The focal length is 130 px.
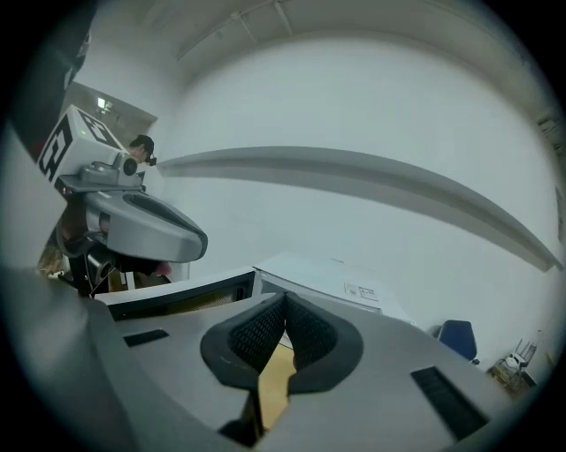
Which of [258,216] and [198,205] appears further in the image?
[198,205]

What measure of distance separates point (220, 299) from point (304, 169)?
73.4 centimetres

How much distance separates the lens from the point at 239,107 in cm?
72.4

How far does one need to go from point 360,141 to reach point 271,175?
531mm

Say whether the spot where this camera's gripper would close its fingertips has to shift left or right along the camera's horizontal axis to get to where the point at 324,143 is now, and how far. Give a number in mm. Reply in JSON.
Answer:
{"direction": "right", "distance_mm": 188}

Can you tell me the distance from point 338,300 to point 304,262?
250 mm

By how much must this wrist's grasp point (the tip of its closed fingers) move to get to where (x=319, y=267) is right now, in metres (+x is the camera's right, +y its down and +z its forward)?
(0.145, 0.113, 0.389)

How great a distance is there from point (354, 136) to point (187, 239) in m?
0.694

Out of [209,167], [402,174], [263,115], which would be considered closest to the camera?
[402,174]

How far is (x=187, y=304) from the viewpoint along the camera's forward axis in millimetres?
203

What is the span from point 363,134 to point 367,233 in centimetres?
47.5

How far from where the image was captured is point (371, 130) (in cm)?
46.5

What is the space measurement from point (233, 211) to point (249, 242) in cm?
25.2

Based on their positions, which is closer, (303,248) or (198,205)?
(303,248)

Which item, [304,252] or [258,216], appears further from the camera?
[258,216]

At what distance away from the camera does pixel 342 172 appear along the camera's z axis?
2.171 ft

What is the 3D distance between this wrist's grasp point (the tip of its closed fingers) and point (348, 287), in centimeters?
33.1

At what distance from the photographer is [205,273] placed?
1017 mm

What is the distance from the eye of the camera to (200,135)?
0.855 meters

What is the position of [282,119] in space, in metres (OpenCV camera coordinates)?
(-0.009, -0.572, 0.611)

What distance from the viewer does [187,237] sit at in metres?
0.088

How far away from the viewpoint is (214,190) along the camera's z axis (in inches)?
38.68

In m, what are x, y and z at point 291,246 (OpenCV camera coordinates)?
(0.041, 0.123, 0.755)

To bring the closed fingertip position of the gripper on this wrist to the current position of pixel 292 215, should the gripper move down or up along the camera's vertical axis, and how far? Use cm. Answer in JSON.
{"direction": "up", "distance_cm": 10.7}

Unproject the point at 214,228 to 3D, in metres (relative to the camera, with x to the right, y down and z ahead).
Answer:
(-0.545, 0.023, 0.975)

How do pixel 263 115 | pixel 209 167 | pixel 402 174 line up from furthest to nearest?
pixel 209 167
pixel 263 115
pixel 402 174

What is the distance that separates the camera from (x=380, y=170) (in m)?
0.565
